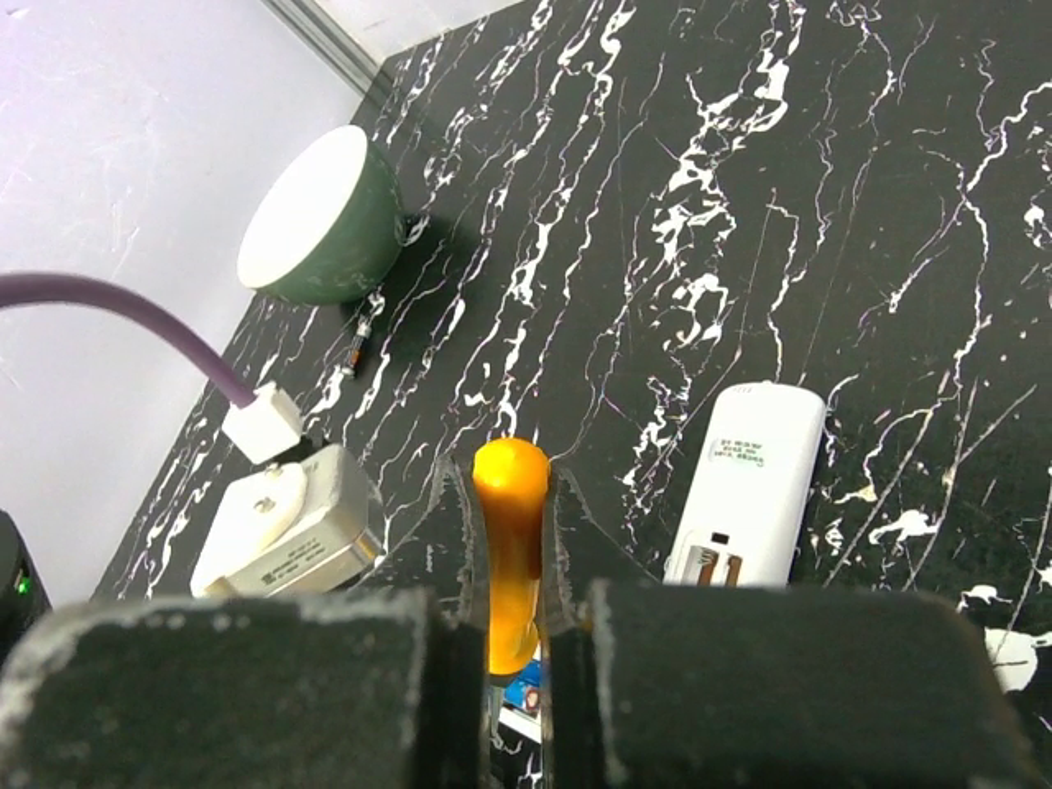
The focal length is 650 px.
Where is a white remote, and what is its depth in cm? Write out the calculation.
Pixel: (743, 513)
Edges: (694, 476), (803, 501)
Size in pixels = √((803 - 694)² + (501 - 476)²) = 112 px
Actual size ≈ 4.2 cm
Depth = focal length × actual size / size in pixels = 650 × 4.2 / 112 = 24.4 cm
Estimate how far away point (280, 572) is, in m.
0.176
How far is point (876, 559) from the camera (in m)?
0.228
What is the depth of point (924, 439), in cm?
23.5
